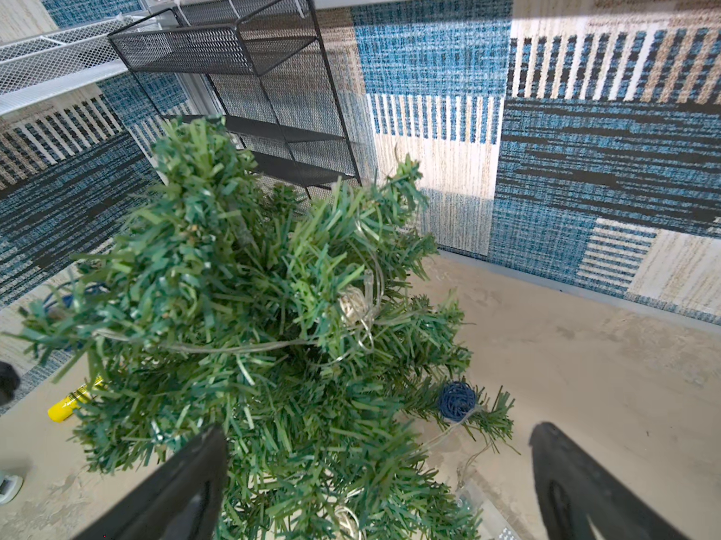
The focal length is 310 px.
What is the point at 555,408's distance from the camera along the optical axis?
1.206 ft

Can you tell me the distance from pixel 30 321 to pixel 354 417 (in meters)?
0.131

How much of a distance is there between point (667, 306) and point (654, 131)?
0.256 metres

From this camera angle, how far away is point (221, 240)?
0.131m

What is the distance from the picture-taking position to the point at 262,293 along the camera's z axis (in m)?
0.150

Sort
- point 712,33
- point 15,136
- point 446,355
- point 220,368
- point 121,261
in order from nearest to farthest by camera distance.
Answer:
1. point 121,261
2. point 220,368
3. point 446,355
4. point 712,33
5. point 15,136

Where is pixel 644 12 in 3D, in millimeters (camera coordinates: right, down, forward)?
(272, -230, 279)

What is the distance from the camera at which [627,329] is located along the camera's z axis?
16.13 inches

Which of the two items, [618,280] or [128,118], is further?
[128,118]

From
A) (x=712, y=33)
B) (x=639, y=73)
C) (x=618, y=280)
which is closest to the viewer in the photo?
(x=712, y=33)

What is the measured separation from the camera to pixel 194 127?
13.4 centimetres

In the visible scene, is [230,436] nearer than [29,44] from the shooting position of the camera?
Yes

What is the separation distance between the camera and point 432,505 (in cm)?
20.9

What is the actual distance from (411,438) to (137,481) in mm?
447

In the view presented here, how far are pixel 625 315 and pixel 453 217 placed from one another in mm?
291

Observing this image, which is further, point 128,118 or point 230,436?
point 128,118

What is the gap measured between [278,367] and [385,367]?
0.192ft

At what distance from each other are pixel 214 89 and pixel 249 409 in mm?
702

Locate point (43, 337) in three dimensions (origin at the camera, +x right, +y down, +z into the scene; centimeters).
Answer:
(-10.9, 2.2, 11.6)

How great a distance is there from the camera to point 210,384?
143 mm

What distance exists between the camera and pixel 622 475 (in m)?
0.312

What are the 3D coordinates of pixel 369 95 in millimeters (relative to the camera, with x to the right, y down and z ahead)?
(16, -262, 500)

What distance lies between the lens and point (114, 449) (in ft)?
0.460
